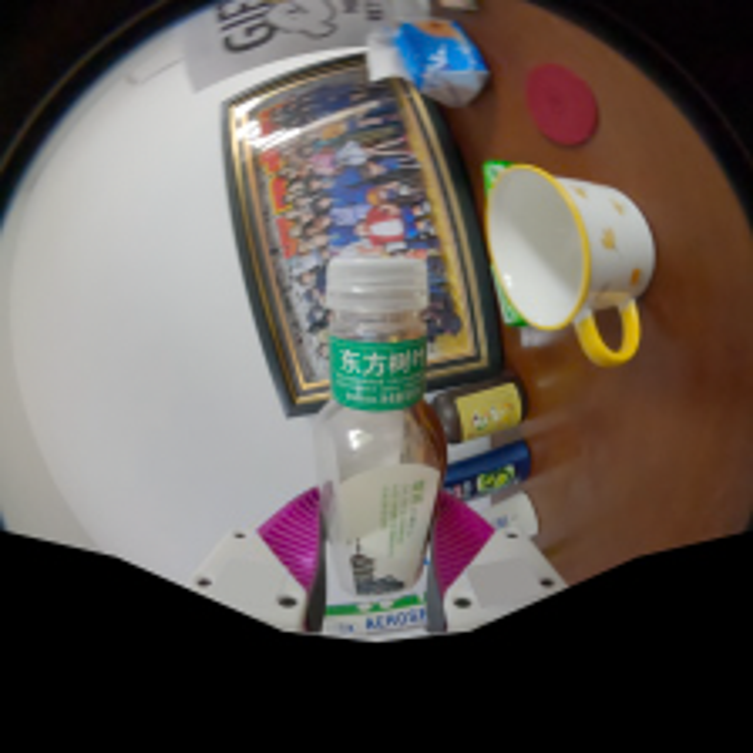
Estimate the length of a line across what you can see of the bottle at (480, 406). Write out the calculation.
Real span ≈ 7.0 cm
Endpoints: (473, 383), (489, 435)
Apparent span = √((489 − 473)² + (435 − 383)²) = 54 px
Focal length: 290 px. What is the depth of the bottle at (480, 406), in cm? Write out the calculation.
Depth = focal length × real span ÷ apparent span = 290 × 7.0 ÷ 54 = 37.6 cm
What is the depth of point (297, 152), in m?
0.332
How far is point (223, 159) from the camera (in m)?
0.314
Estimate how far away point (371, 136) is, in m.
0.317
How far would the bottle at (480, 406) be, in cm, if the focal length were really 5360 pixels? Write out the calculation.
Depth = focal length × real span ÷ apparent span = 5360 × 7.0 ÷ 54 = 694.8 cm
